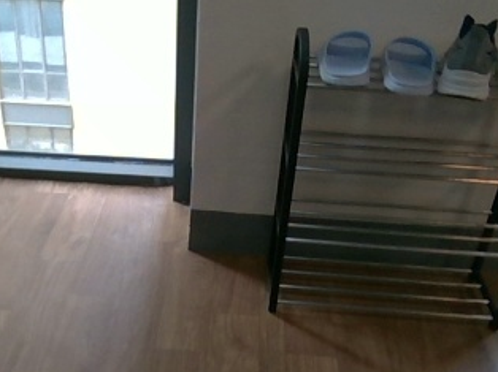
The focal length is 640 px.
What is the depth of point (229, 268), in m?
1.378
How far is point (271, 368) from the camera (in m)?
1.107
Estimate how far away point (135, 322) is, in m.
1.224
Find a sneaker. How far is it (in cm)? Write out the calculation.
Location: (468, 60)
Edge pixels: (461, 96), (478, 23)
Apparent size = √((478 − 461)² + (96 − 23)²) = 75 px
True size ≈ 12.1 cm
Depth = focal length × true size ÷ apparent size = 640 × 12.1 ÷ 75 = 103.3 cm
